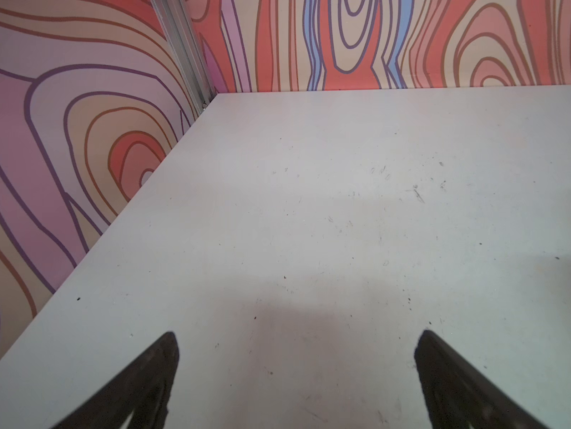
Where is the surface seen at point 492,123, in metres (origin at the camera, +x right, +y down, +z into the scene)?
(0.249, -0.102, 0.275)

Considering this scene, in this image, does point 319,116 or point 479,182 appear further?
point 319,116

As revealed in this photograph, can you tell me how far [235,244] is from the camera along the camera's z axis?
22.2 centimetres

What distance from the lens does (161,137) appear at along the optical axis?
396mm

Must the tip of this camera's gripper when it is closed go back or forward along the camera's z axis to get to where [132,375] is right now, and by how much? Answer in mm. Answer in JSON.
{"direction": "back", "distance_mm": 21}

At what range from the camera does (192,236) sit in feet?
0.772

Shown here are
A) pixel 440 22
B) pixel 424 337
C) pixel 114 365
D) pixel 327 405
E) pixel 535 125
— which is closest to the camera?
pixel 424 337

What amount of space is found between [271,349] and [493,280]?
16.5 cm

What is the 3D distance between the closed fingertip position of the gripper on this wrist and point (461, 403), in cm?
5.5

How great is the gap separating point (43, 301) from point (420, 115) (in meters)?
0.483

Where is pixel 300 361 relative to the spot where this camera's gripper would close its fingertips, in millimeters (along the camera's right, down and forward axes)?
(7, 39, 62)

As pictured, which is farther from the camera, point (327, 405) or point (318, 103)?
point (318, 103)

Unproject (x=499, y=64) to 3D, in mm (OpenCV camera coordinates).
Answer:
(312, -204, 334)

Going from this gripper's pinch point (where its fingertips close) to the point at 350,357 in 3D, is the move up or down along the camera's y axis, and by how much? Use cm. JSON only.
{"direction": "down", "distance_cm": 3.6}

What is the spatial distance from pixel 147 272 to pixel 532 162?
383 mm

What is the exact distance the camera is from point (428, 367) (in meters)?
0.085

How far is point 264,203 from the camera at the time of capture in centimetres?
24.9

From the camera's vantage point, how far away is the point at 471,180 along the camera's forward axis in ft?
0.747

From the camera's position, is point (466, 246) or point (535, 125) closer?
point (466, 246)

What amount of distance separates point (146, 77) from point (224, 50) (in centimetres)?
13.6

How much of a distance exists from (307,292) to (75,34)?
1.171 feet

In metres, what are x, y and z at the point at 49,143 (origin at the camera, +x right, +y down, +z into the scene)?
(-0.246, -0.069, 0.260)

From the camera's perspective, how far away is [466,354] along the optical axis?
14.4 cm

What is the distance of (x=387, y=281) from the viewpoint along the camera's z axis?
0.179 metres

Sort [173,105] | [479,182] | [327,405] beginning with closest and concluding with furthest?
1. [327,405]
2. [479,182]
3. [173,105]

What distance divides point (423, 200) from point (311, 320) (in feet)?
0.484

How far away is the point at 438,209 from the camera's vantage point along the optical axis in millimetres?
212
